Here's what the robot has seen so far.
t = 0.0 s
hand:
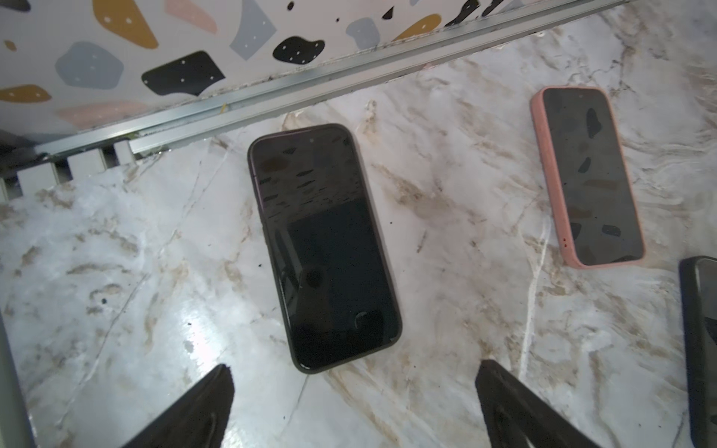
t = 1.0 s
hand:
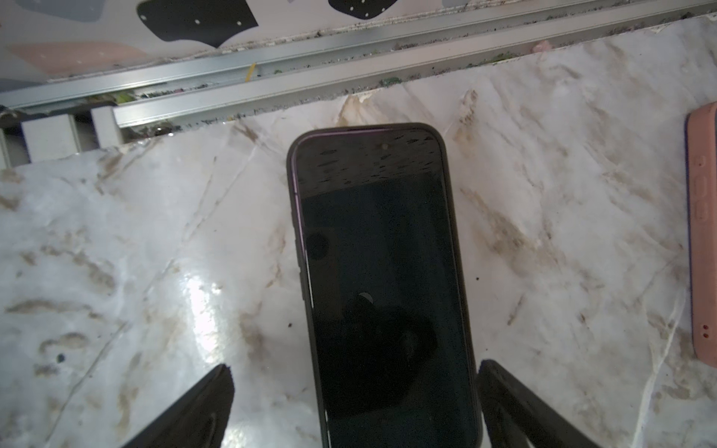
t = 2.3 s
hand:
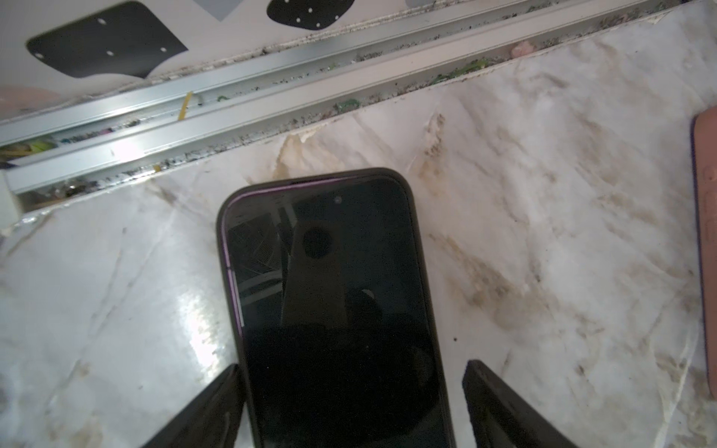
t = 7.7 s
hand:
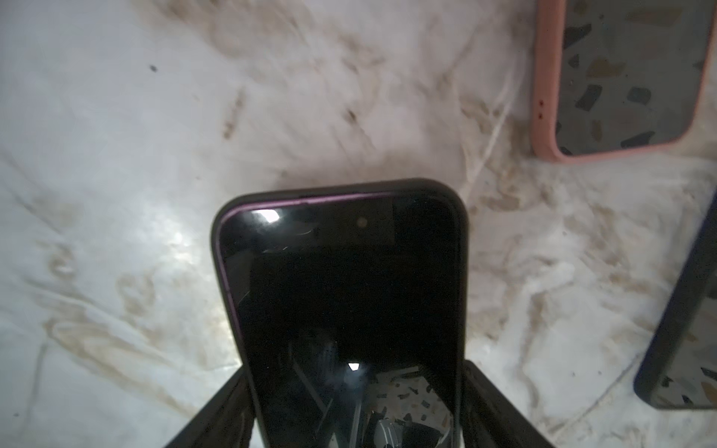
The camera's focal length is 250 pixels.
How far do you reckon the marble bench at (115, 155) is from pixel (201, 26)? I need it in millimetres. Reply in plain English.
Around 50 mm, point to point.
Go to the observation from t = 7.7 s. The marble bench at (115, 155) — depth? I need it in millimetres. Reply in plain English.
Maybe 87 mm.
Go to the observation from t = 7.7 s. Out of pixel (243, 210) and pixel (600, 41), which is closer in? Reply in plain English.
It looks like pixel (243, 210) is nearer.
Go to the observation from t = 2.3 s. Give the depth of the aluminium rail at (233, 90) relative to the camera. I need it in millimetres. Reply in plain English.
148 mm or so.
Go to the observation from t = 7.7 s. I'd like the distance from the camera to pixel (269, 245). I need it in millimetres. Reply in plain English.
About 72 mm.
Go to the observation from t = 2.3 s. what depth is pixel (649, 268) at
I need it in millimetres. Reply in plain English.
Somewhere near 131 mm.
